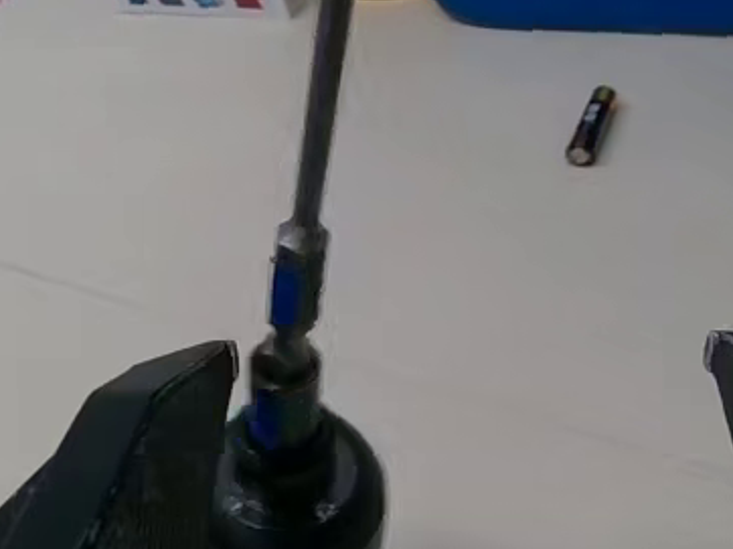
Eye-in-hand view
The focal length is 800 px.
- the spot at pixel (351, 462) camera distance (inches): 5.3
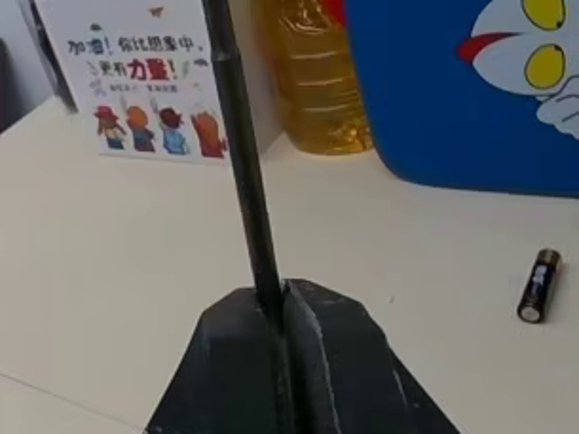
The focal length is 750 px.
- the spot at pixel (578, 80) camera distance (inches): 16.5
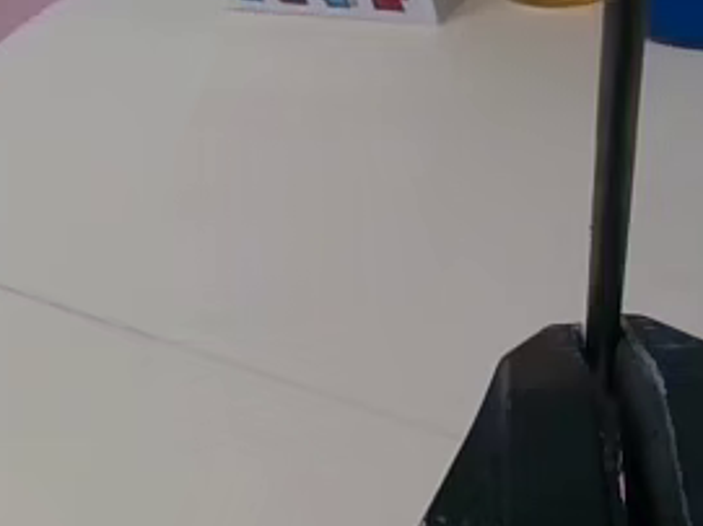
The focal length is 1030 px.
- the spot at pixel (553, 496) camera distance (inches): 2.7
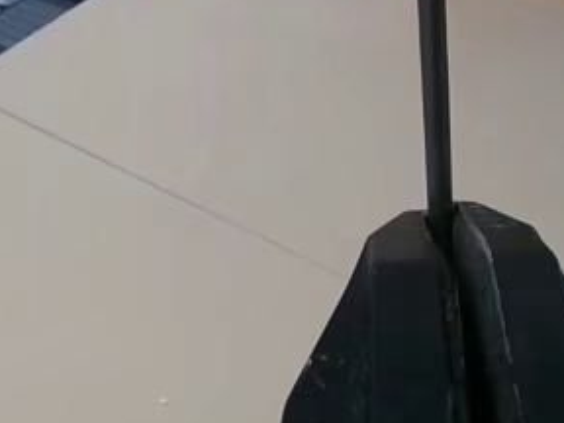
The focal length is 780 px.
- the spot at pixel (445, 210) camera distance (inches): 3.5
